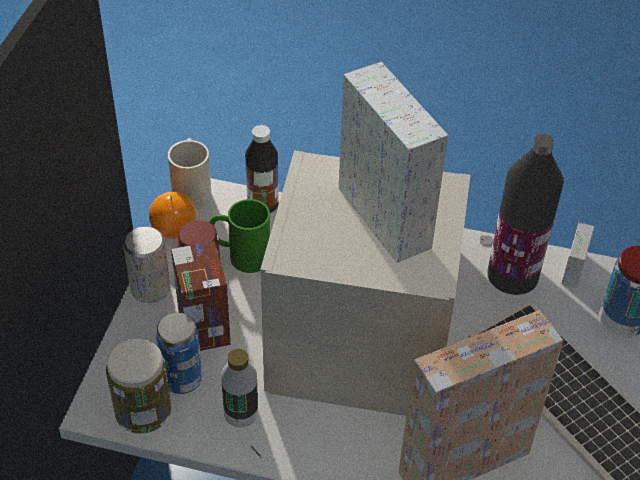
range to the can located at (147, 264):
1.76 meters
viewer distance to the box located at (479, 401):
1.46 meters
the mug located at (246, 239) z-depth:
1.83 meters
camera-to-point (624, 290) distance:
1.74 meters
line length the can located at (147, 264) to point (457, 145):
1.75 meters
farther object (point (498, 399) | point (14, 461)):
point (14, 461)
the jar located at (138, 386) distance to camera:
1.58 meters
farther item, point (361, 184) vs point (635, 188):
point (635, 188)
